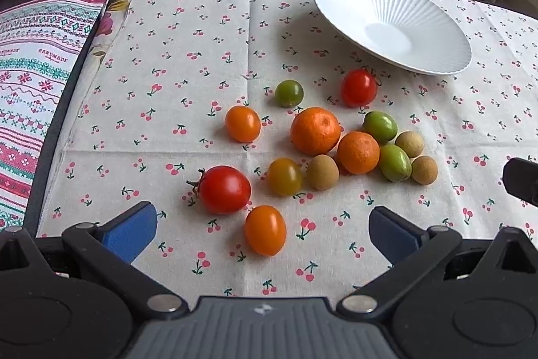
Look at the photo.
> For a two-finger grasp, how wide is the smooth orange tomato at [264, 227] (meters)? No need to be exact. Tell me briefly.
Just about 0.03 m.
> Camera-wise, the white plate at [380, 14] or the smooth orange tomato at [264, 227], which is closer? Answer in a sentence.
The smooth orange tomato is closest.
